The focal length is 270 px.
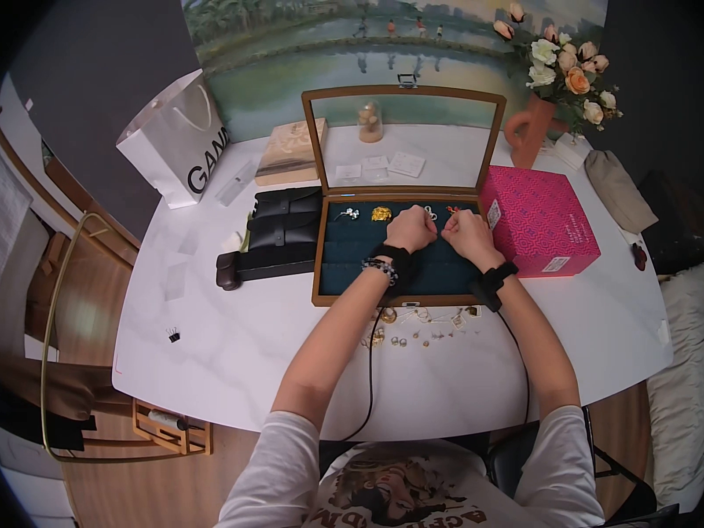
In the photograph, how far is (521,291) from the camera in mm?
357

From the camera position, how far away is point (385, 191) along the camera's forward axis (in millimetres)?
582

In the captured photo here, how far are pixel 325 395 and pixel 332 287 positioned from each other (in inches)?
8.86

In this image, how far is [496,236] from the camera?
0.47 metres

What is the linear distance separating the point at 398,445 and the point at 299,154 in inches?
29.12

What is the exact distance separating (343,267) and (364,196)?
17.7 centimetres

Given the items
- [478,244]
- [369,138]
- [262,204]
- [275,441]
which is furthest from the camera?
[369,138]

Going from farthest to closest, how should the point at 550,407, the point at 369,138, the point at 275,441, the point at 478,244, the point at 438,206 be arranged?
the point at 369,138, the point at 438,206, the point at 478,244, the point at 550,407, the point at 275,441

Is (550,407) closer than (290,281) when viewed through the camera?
Yes

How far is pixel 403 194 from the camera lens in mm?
576

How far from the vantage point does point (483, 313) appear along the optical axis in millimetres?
463

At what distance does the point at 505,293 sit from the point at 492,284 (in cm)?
2.7

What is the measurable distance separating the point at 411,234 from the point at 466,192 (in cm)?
25.0

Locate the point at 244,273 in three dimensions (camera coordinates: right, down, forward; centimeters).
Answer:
(-22.2, 1.8, 52.6)

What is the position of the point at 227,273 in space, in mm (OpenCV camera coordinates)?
(-259, 17, 521)

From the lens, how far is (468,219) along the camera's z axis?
0.44m

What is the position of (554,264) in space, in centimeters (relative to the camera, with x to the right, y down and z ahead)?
(38.6, -0.3, 41.3)

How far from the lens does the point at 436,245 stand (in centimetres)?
51.1

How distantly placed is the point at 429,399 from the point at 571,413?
0.24 meters

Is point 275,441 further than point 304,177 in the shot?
No

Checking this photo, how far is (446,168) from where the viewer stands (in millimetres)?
641

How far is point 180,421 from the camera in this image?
846 mm
